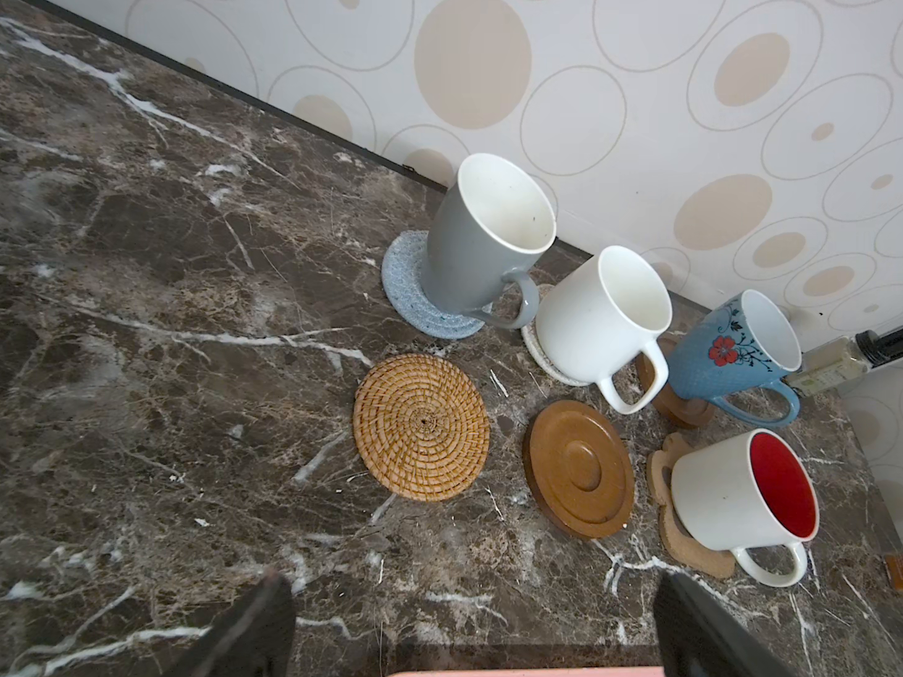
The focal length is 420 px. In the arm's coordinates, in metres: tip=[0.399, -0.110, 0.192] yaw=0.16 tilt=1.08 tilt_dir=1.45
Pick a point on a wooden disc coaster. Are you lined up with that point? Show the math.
Wooden disc coaster: at (579, 469)
Where the gripper would land, going straight down: (323, 624)
Error right in the image: about 0.190 m
Error up in the image: about 0.105 m
Image right, in the arm's axes = (cos(yaw), sin(yaw)) = (cos(0.16), sin(0.16)) = (0.987, 0.159)
Image up, in the arm's axes = (-sin(yaw), cos(yaw)) = (-0.159, 0.987)
Move = error right * image right + error up * image up = 0.190 * (0.987, 0.159) + 0.105 * (-0.159, 0.987) = (0.171, 0.134) m
Target = tip + move = (0.399, -0.110) + (0.171, 0.134) = (0.570, 0.024) m
Length of the move = sqrt(0.171^2 + 0.134^2) = 0.217 m
Lined up (within 0.02 m)? 0.217 >= 0.02, so no
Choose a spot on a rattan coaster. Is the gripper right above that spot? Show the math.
Rattan coaster: at (421, 425)
Where the gripper would land, going straight down: (323, 624)
Error right in the image: about 0.047 m
Error up in the image: about 0.117 m
Image right, in the arm's axes = (cos(yaw), sin(yaw)) = (cos(0.16), sin(0.16)) = (0.987, 0.159)
Image up, in the arm's axes = (-sin(yaw), cos(yaw)) = (-0.159, 0.987)
Move = error right * image right + error up * image up = 0.047 * (0.987, 0.159) + 0.117 * (-0.159, 0.987) = (0.028, 0.123) m
Target = tip + move = (0.399, -0.110) + (0.028, 0.123) = (0.427, 0.013) m
Length of the move = sqrt(0.028^2 + 0.123^2) = 0.126 m
Lined up (within 0.02 m)? 0.126 >= 0.02, so no
